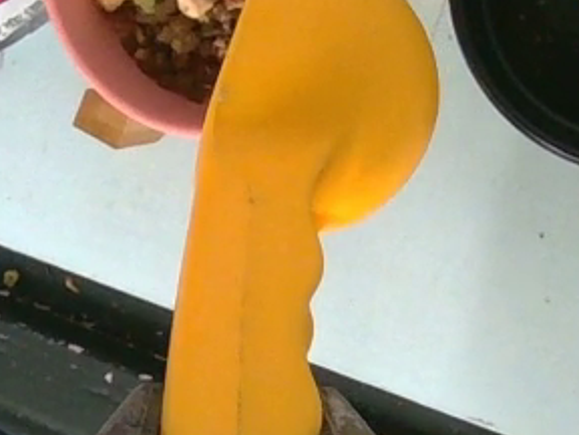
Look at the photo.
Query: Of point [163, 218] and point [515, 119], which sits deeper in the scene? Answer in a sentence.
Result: Between point [515, 119] and point [163, 218], the one that lies farther from the camera is point [163, 218].
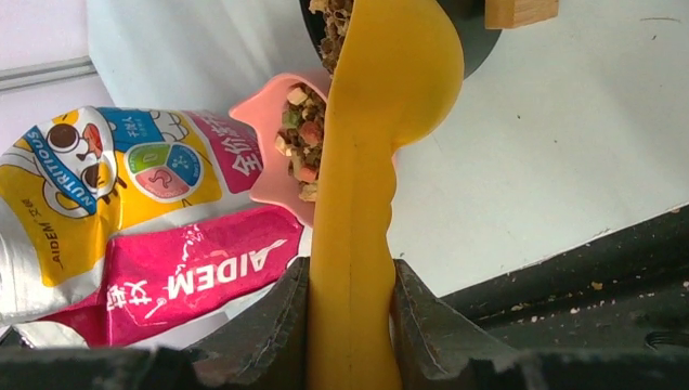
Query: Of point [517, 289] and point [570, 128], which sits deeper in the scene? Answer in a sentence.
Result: Between point [570, 128] and point [517, 289], the one that lies farther from the camera is point [517, 289].
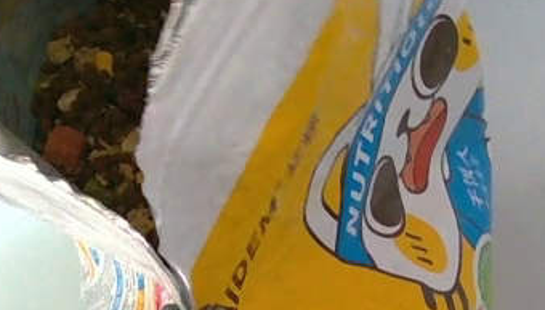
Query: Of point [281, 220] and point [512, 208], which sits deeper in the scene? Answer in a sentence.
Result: Between point [512, 208] and point [281, 220], the one that lies farther from the camera is point [512, 208].
